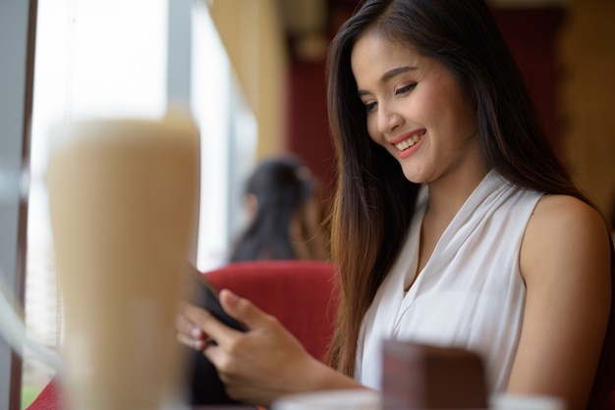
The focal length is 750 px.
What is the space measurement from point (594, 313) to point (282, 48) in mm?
6648

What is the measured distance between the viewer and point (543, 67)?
707cm

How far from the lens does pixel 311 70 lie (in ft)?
24.8

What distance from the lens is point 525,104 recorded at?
1243 millimetres

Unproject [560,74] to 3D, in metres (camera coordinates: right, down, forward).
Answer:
(2.34, -1.21, 6.98)

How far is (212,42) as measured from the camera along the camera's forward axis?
155 inches

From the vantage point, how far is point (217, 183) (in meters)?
4.91

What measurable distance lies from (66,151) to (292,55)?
24.5 feet

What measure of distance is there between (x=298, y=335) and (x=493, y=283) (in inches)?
22.3

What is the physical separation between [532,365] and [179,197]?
0.68 meters

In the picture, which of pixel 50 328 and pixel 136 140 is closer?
pixel 136 140

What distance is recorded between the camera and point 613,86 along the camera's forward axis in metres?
6.64

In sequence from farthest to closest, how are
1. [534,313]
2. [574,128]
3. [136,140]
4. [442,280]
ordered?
[574,128] > [442,280] > [534,313] > [136,140]

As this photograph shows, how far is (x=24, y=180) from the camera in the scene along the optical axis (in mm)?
1145

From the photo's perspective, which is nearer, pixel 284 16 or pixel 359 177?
pixel 359 177

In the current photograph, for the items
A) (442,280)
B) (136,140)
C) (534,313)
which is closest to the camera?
(136,140)

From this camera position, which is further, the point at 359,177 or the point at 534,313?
the point at 359,177

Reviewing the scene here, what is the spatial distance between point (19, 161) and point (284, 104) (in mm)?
6435

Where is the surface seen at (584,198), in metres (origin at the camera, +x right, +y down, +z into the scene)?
(0.43, -0.01, 1.18)

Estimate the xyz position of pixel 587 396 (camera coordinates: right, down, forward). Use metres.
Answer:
(0.39, 0.26, 1.04)

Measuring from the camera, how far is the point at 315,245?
309cm

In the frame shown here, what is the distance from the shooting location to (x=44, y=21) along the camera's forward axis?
129 centimetres

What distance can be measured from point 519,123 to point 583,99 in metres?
5.97
